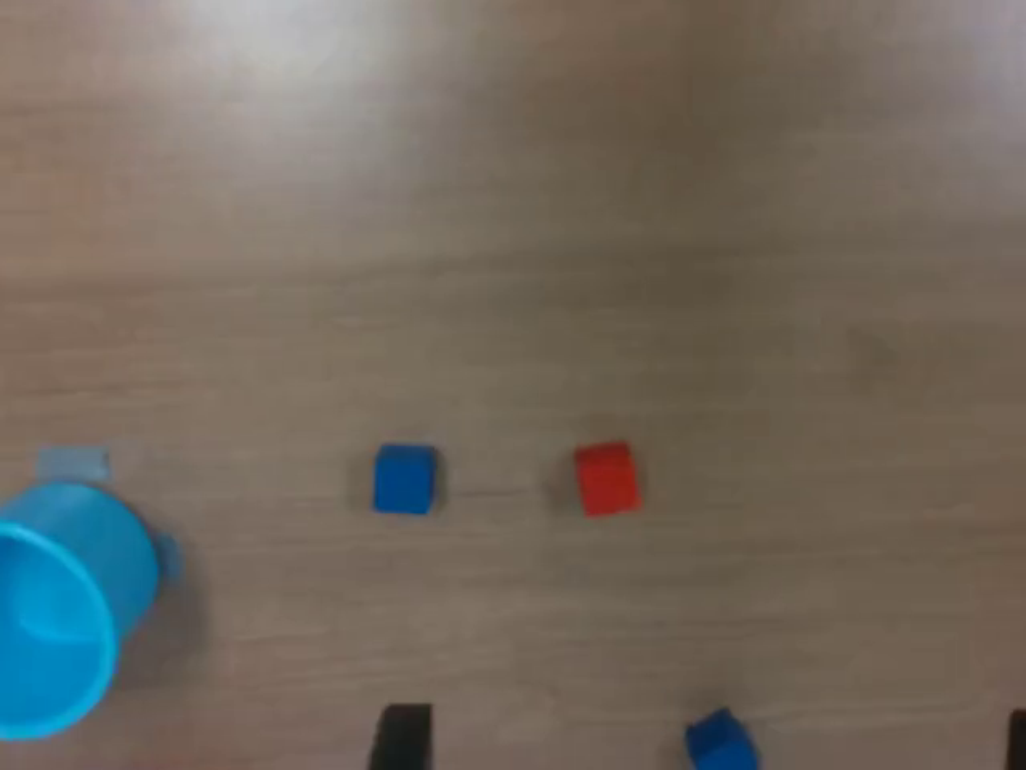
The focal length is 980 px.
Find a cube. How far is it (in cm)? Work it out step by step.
Pixel: (404, 466)
Edges: (403, 512), (407, 444)
Size in the image = √((407 − 403)² + (512 − 444)²) = 68 px
True size ≈ 3.3 cm
Depth = focal length × true size ÷ size in the image = 980 × 3.3 ÷ 68 = 47.6 cm
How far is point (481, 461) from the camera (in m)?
0.468
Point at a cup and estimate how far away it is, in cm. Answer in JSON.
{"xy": [80, 570], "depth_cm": 40.4}
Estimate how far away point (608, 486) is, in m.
0.441
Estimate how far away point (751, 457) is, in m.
0.466
